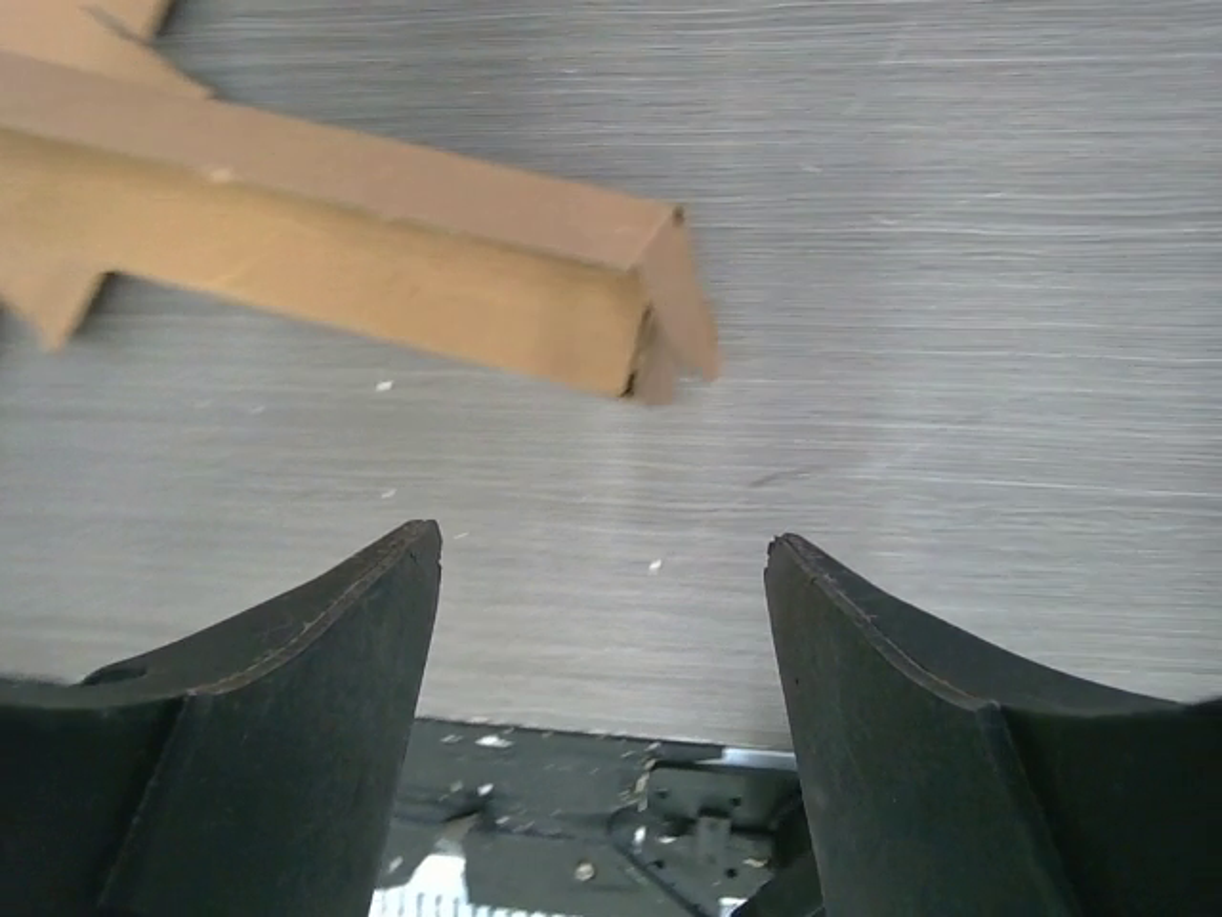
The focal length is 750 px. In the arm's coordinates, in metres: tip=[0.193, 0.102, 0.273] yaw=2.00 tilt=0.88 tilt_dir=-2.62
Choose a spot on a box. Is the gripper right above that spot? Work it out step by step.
Box: pixel (384, 251)
Where the gripper would land: (664, 488)
Error right in the picture ~ -0.076 m
Error up in the picture ~ 0.081 m
Picture right, in the arm's axes = (cos(yaw), sin(yaw)) = (cos(2.00), sin(2.00)) = (-0.416, 0.909)
Picture up, in the arm's axes = (-sin(yaw), cos(yaw)) = (-0.909, -0.416)
Move = error right * picture right + error up * picture up = -0.076 * (-0.416, 0.909) + 0.081 * (-0.909, -0.416) = (-0.042, -0.103) m
Goal = tip + move = (0.193, 0.102) + (-0.042, -0.103) = (0.151, -0.001) m
Length of the move = sqrt((-0.042)**2 + (-0.103)**2) = 0.111 m
Lined up (within 0.02 m)? 0.111 >= 0.02, so no
